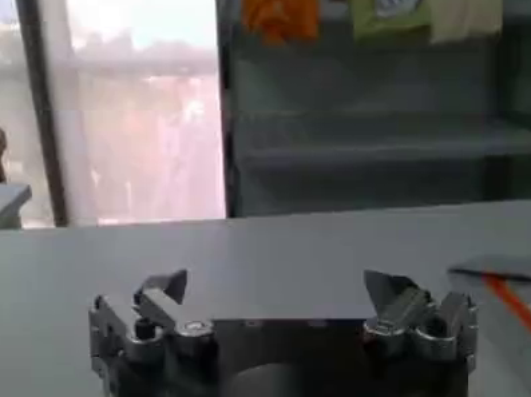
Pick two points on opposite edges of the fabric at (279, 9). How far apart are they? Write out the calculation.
True size ≈ 18.2 cm
Opposite edges: (242, 9), (319, 9)
Size in the image = 319 - 242 = 77 px
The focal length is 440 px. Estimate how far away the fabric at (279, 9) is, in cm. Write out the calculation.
Distance = focal length · true size / size in the image = 440 · 18.2 / 77 = 104.0 cm
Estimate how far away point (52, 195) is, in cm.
179.6
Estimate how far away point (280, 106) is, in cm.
150.7
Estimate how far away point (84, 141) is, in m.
1.742
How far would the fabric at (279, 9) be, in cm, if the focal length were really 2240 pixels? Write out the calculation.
Distance = focal length · true size / size in the image = 2240 · 18.2 / 77 = 529.5 cm
